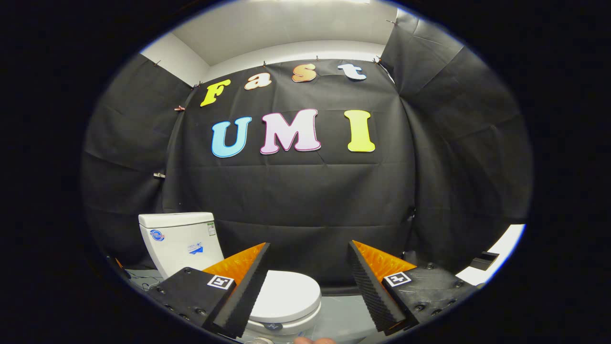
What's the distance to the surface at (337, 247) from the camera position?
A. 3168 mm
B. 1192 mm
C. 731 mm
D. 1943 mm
C.
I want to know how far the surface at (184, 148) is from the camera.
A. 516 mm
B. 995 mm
B.
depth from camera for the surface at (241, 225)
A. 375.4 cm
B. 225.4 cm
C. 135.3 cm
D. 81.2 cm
D.
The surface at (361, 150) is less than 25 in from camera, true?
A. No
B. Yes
A.
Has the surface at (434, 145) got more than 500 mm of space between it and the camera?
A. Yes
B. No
A.
